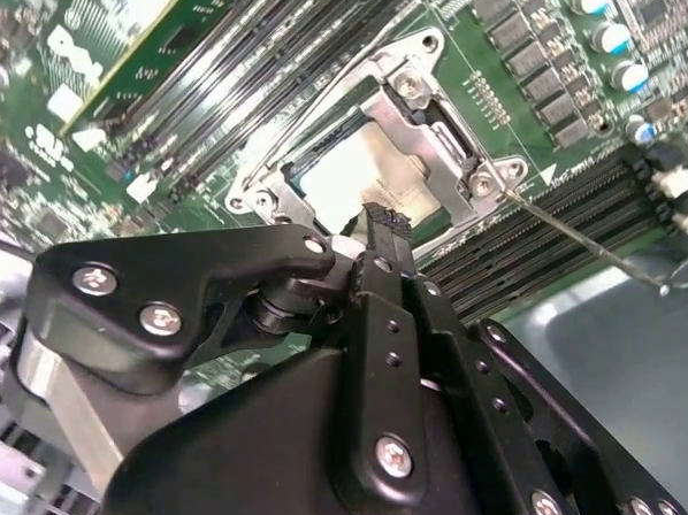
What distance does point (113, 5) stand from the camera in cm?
14.9

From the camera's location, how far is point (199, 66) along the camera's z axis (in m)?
0.155

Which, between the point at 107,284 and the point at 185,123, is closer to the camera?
the point at 107,284

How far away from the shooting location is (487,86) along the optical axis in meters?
0.155

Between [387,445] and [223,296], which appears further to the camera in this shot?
[223,296]

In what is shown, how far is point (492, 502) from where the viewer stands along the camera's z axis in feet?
0.221

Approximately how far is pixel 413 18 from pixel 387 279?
0.088 meters

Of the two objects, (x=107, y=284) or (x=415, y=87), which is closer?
(x=107, y=284)

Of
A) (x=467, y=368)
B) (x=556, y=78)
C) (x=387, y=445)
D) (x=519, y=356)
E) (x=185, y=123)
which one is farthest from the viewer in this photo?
(x=185, y=123)

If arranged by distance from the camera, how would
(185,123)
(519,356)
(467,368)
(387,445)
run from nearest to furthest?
1. (387,445)
2. (467,368)
3. (519,356)
4. (185,123)

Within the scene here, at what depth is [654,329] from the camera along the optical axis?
16.5 cm

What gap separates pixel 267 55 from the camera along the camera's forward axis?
6.01 inches

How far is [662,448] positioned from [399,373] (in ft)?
0.365

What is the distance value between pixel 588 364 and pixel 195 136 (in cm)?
17.1

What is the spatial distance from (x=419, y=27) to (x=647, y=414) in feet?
0.480

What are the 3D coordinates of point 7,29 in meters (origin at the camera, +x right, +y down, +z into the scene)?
(-0.115, -0.078, 0.155)

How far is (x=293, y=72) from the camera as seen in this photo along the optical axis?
0.511 feet

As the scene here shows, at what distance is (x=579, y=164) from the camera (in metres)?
0.168

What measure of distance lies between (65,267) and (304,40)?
11.3 cm

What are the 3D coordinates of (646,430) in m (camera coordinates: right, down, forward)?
(0.096, 0.055, 0.143)

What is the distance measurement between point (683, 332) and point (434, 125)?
11.3 centimetres

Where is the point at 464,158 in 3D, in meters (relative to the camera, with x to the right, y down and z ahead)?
(0.042, -0.034, 0.158)

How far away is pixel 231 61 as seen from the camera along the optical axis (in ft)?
0.506
